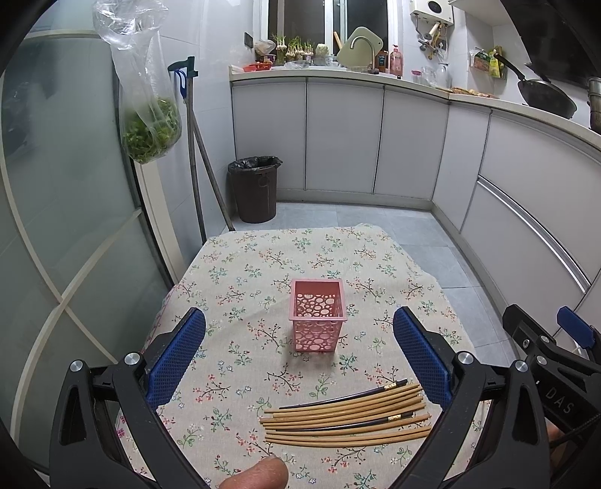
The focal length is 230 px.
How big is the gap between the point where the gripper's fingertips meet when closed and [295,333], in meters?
0.211

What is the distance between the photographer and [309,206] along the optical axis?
1345 mm

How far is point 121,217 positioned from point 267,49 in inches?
64.39

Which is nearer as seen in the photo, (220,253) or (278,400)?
(278,400)

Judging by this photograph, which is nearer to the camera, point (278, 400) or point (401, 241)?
point (278, 400)

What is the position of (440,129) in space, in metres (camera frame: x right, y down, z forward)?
(0.795, -0.659, 1.023)

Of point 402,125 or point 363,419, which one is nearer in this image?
point 363,419

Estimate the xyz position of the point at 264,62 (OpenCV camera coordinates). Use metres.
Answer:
(-0.262, -1.335, 1.282)

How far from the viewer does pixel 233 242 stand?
0.597 meters

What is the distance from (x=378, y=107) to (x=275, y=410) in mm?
1291

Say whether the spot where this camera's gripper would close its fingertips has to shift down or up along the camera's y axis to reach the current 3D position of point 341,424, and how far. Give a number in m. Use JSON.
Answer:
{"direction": "down", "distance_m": 0.213}

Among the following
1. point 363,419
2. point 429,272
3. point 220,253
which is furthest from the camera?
point 429,272

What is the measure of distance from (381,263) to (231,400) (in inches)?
16.83

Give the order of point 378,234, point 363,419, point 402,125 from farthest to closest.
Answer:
point 402,125 → point 378,234 → point 363,419

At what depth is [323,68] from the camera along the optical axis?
4.322 ft

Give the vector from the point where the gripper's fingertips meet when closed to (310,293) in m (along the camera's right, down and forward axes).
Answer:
(0.016, 0.040, 0.229)

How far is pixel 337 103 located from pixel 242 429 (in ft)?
4.229

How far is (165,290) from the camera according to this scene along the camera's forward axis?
504 mm

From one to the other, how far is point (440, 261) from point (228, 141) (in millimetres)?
1222

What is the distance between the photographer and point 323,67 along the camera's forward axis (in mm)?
1323

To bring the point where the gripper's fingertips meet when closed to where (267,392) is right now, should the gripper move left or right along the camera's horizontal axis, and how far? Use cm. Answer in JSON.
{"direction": "left", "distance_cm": 5.0}

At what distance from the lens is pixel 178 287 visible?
1.494 feet

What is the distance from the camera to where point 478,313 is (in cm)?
68.0

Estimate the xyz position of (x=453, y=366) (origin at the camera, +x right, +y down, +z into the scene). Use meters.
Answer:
(0.054, 0.043, 0.060)

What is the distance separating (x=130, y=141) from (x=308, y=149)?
3.473ft

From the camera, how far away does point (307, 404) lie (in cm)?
27.8

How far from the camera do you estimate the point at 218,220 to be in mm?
1084
